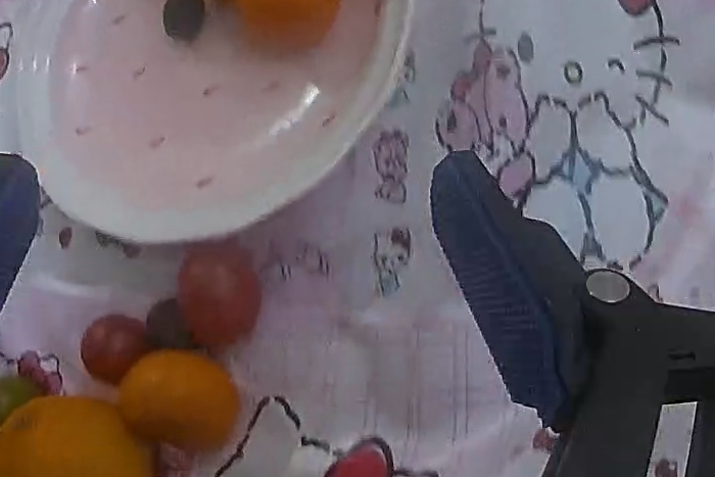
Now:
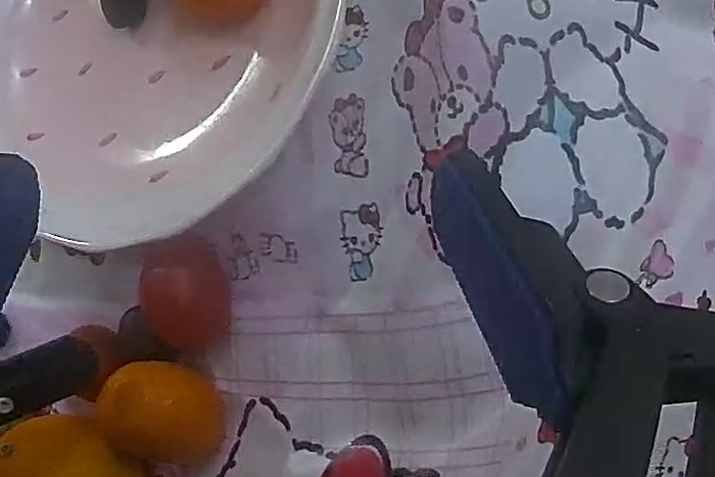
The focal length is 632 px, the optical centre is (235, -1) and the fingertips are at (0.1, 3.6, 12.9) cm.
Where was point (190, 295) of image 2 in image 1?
[225, 293]
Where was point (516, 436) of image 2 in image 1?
[514, 442]
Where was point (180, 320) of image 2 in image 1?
[208, 315]
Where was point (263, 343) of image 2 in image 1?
[284, 345]
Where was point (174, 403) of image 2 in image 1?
[192, 393]
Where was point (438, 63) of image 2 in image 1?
[481, 111]
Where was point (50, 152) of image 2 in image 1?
[96, 147]
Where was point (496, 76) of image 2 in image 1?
[530, 128]
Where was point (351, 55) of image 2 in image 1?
[400, 94]
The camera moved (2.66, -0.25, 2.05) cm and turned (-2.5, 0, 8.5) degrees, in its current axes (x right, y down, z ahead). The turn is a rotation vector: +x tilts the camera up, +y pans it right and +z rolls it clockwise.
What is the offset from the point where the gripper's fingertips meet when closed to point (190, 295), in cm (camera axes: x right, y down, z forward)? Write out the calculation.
Match in image 1: (225, 293)
Lens distortion: too large to triangulate
Estimated depth ≈ 19.1 cm
Right of the camera ≈ -1.5 cm
Down from the camera ≈ 9.7 cm
Offset = (right, down, depth) - fingertips = (-1.5, 9.7, 19.1) - (0.1, 3.6, 12.9) = (-1.6, 6.1, 6.2) cm
Is that point where the fingertips would close? no
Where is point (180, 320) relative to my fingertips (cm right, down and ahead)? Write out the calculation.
Match in image 1: (208, 315)
Lens distortion: too large to triangulate
Estimated depth ≈ 19.0 cm
Right of the camera ≈ -1.8 cm
Down from the camera ≈ 10.6 cm
Offset = (right, down, depth) - fingertips = (-1.8, 10.6, 19.0) - (0.1, 3.6, 12.9) = (-1.9, 7.0, 6.1) cm
Is that point where the fingertips would close? no
